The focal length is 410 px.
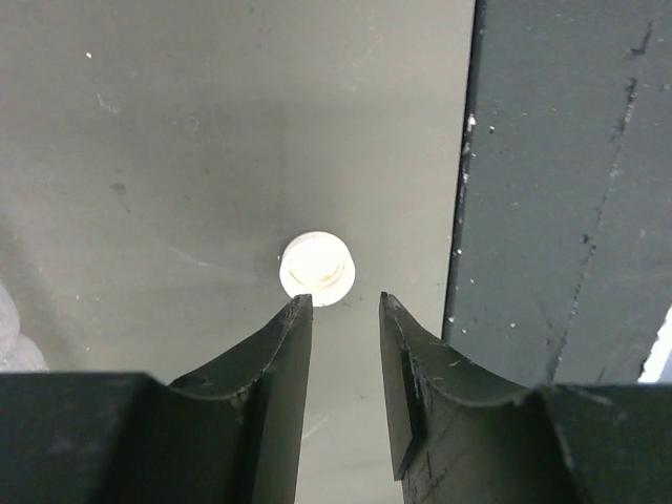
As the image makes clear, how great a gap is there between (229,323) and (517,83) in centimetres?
15.5

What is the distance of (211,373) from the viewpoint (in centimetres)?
8.3

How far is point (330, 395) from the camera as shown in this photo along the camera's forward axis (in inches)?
8.46

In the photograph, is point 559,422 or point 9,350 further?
point 9,350

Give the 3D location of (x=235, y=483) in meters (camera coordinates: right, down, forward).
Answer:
(-0.016, 0.035, 0.061)

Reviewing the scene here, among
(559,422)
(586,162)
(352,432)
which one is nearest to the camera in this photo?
(559,422)

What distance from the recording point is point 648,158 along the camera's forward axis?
16.8 centimetres

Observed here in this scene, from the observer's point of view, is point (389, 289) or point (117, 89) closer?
point (117, 89)

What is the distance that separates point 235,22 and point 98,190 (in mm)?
80

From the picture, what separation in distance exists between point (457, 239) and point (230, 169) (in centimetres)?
10.0

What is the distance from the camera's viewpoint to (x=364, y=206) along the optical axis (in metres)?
0.169

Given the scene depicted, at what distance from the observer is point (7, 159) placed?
0.145m

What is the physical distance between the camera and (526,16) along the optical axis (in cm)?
14.1

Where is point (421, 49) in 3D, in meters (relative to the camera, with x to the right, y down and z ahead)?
(0.028, -0.072, 0.144)

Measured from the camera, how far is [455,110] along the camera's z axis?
155 millimetres

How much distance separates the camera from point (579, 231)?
7.13 inches

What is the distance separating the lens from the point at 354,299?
190 millimetres

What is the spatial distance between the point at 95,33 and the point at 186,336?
12.4 cm

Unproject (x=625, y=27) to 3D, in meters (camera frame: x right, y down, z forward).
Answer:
(0.101, -0.080, 0.144)

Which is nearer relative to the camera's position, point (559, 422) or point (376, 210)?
point (559, 422)

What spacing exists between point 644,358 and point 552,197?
0.401 feet

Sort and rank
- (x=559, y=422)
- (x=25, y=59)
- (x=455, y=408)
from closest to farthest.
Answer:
(x=559, y=422) < (x=455, y=408) < (x=25, y=59)
